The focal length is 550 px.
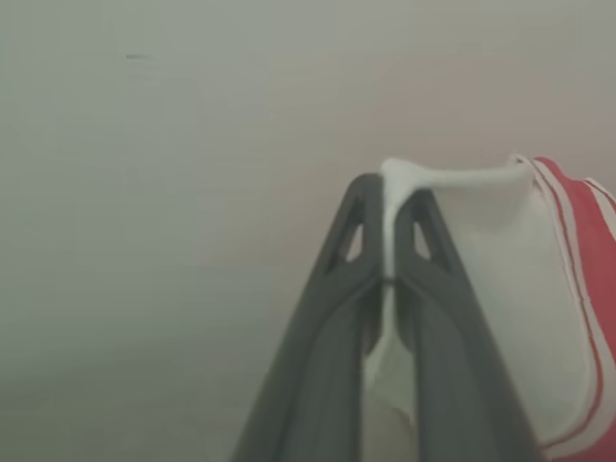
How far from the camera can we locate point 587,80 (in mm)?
397

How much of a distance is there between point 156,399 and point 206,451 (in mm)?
56

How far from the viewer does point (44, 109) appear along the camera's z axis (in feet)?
1.293

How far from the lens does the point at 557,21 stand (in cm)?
37.2

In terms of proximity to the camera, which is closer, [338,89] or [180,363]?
[338,89]

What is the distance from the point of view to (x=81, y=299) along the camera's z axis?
475mm

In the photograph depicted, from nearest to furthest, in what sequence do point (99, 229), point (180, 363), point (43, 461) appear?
point (43, 461)
point (99, 229)
point (180, 363)

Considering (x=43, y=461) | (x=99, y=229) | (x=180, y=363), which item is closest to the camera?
(x=43, y=461)

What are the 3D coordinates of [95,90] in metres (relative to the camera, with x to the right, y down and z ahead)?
(-0.144, -0.097, 0.389)

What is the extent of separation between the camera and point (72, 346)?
19.60 inches

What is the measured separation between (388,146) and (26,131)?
0.255 meters

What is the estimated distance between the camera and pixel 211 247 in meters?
0.457

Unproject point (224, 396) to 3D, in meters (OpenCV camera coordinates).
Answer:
(-0.047, 0.096, 0.346)

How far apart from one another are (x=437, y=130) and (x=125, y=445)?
0.945 ft

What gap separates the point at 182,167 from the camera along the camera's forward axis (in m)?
0.420

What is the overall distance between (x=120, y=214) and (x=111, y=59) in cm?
11.8

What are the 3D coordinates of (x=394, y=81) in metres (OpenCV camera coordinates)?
(0.063, -0.112, 0.392)

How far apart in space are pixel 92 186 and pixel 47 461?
185 millimetres

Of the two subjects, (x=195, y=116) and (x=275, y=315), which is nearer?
(x=195, y=116)

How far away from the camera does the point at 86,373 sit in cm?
51.3

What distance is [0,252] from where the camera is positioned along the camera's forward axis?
1.473ft

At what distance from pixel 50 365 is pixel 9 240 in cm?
12.1

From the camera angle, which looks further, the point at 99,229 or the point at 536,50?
the point at 99,229
